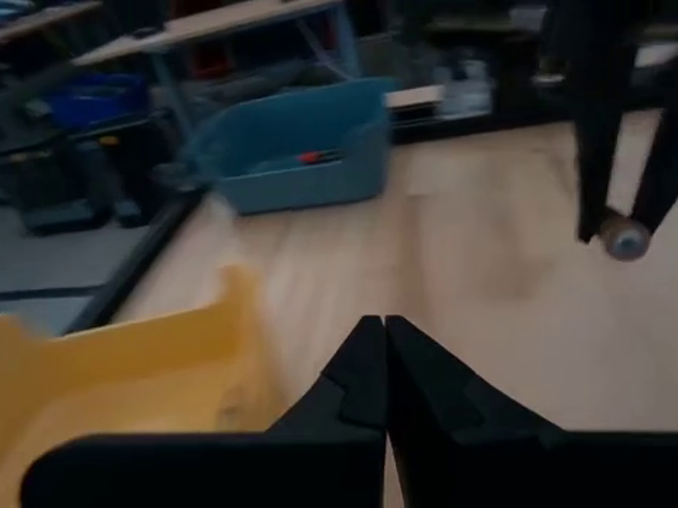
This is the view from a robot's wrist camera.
<question>Judging by the image, how wide do you think the teal bin near (253, 143) is?
(A) 10.8 cm
(B) 19.5 cm</question>
<answer>B</answer>
<question>Compute the norm of the vector from the teal bin near (253, 143) to the yellow bin near (164, 374).
(A) 32.1 cm
(B) 67.7 cm</question>
<answer>A</answer>
<question>How far away from the viewer does the teal bin near (253, 143) sit?
(A) 105.1 cm
(B) 200.4 cm
(C) 55.1 cm
(D) 28.9 cm</question>
<answer>C</answer>
